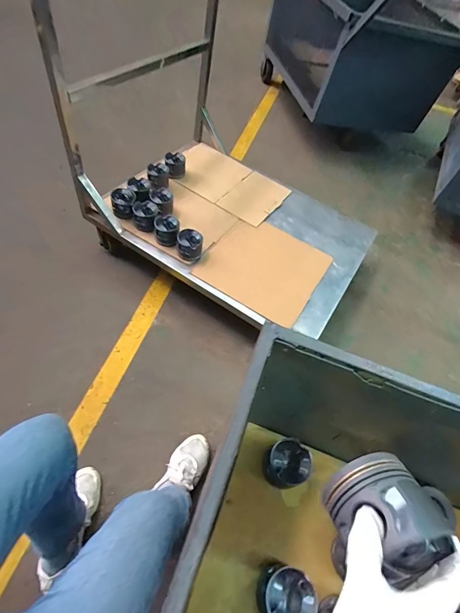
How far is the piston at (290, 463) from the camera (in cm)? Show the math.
Edges: (287, 438), (287, 489)
True span ≈ 10.9 cm
Span in the image = 489 - 438 = 51 px
Focal length ≈ 330 px
Depth = focal length × true span / span in the image = 330 × 10.9 / 51 = 70.5 cm
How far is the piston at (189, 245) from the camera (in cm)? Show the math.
Edges: (189, 228), (189, 261)
True span ≈ 12.2 cm
Span in the image = 261 - 228 = 33 px
Depth = focal length × true span / span in the image = 330 × 12.2 / 33 = 122.0 cm
